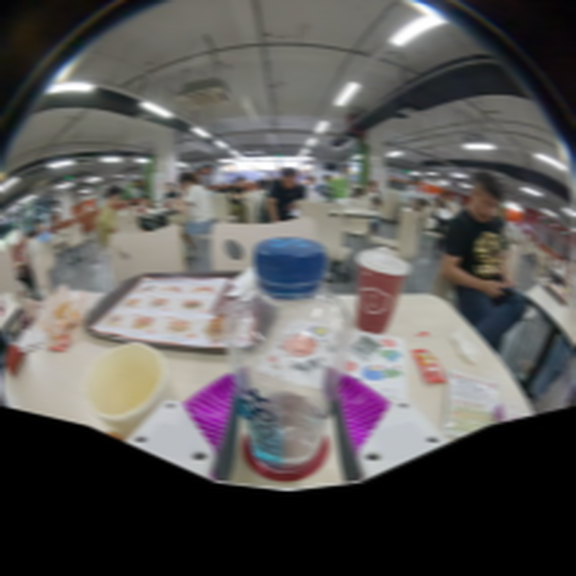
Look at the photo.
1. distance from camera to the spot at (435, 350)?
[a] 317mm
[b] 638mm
a
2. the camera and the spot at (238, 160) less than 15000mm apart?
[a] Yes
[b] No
a
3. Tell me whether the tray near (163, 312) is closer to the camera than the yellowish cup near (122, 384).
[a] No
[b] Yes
a
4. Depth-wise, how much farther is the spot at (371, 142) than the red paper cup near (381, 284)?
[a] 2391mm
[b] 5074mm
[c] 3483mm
b
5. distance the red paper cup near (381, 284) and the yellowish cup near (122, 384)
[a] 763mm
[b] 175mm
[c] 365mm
c
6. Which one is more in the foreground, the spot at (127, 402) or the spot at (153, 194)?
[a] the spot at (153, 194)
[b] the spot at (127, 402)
b
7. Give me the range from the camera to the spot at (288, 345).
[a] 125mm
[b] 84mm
b
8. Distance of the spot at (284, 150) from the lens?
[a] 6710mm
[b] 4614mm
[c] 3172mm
a
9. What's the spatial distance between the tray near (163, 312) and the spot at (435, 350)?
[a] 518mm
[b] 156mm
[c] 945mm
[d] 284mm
a
